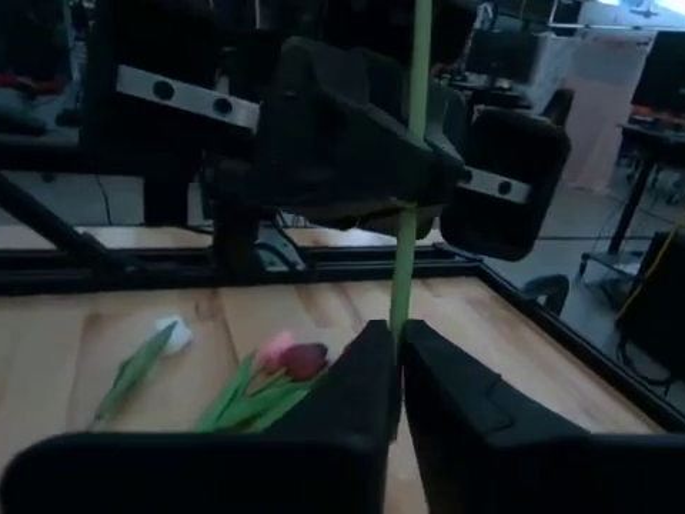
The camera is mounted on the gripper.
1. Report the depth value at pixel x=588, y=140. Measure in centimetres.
Approximately 466cm.
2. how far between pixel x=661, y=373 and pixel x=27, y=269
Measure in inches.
Approximately 93in.
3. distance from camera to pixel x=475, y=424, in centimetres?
Approximately 6cm.
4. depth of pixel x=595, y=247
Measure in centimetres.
Approximately 334cm.
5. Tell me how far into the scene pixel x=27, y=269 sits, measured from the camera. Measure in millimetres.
Approximately 514mm.
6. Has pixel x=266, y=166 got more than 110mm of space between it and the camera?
Yes.
